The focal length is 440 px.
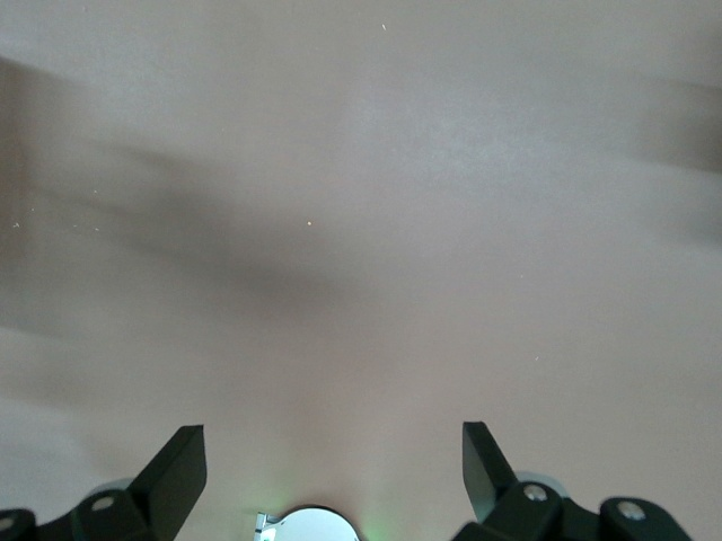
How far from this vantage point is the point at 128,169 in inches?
24.23

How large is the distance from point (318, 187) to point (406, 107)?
16.0 cm

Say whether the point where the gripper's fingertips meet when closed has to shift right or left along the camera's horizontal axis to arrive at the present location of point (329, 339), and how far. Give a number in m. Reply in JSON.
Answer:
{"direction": "left", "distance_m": 0.040}

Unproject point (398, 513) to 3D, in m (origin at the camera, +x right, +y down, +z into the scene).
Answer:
(0.058, 0.401, 0.721)

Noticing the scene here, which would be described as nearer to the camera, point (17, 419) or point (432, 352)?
point (432, 352)

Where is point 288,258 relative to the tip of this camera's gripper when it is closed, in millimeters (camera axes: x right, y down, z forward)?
(-98, -79, 469)

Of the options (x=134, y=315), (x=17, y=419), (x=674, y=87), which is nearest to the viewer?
(x=674, y=87)

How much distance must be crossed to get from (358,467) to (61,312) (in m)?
0.526

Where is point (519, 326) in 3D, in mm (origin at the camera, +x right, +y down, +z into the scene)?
(228, 79, 639)

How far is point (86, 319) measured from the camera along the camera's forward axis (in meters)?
0.670

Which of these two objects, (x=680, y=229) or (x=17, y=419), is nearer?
(x=680, y=229)

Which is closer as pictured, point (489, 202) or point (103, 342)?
point (489, 202)

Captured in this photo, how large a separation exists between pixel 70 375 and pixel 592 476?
850 millimetres

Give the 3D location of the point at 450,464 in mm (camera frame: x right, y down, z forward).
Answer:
(139, 309, 695)

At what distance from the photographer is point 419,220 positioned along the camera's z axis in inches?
24.11

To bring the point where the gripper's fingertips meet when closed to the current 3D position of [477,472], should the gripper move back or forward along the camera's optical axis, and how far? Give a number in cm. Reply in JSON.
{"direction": "back", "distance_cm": 3.2}

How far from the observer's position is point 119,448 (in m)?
0.719

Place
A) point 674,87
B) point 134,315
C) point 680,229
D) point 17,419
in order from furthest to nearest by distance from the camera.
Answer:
point 17,419 → point 134,315 → point 680,229 → point 674,87

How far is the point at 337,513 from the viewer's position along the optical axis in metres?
0.726

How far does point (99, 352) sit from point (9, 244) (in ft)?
0.680

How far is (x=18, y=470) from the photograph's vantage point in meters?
0.739

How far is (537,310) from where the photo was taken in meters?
0.632

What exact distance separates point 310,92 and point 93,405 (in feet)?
1.968

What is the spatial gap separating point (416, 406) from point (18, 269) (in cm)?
64.3

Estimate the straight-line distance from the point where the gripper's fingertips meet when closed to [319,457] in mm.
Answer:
594

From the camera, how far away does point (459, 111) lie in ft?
1.895

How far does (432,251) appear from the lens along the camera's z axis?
621 mm
